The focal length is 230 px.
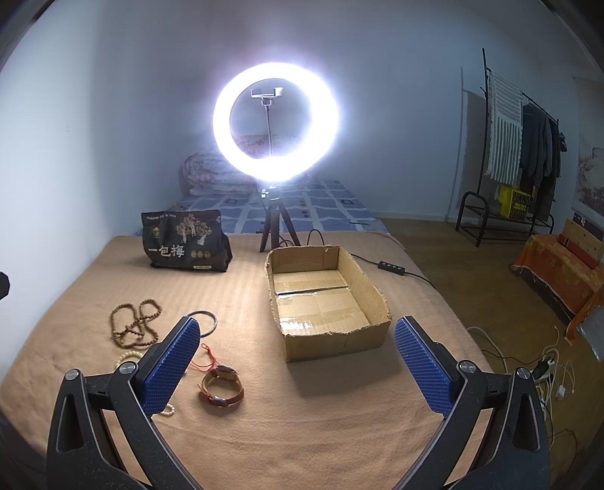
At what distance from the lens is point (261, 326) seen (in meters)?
0.383

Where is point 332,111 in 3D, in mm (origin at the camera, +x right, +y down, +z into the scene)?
(68, -276, 396)

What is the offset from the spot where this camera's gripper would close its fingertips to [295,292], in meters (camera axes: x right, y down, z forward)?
(-0.005, 0.048, 0.333)

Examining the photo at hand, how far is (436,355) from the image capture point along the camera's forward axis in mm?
71

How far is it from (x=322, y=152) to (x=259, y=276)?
1.001 feet

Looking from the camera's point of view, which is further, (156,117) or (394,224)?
(394,224)

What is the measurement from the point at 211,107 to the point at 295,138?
134.8 centimetres

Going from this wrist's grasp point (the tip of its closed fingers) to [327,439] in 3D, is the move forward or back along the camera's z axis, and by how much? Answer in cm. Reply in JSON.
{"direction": "forward", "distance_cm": 8.0}

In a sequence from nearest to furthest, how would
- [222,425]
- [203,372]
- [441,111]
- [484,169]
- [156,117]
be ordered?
[222,425], [203,372], [156,117], [484,169], [441,111]

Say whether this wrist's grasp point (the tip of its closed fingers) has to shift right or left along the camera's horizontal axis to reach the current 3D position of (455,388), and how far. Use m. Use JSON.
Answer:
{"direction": "right", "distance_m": 0.052}

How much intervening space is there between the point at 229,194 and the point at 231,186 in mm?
51

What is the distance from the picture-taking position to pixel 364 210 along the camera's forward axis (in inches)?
41.13

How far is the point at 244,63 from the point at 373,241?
153.8 centimetres

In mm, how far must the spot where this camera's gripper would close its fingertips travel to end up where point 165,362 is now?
78

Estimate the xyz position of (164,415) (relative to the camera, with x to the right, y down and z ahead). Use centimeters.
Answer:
(-17.9, 22.2, 21.4)

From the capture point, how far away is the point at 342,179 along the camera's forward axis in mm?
1732

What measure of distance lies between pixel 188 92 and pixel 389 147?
59.49 inches

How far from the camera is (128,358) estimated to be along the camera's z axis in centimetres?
28.4

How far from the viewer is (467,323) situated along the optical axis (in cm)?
76.7

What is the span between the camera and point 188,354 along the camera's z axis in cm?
9.0

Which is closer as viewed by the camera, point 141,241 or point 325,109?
point 325,109

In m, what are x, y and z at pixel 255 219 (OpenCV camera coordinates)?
(-0.165, -0.121, 0.892)

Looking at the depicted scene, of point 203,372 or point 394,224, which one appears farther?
point 394,224

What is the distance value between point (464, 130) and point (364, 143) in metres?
1.046

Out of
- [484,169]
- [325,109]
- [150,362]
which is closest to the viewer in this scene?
[150,362]

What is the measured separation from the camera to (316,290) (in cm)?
47.0

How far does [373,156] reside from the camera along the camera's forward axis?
5.399 ft
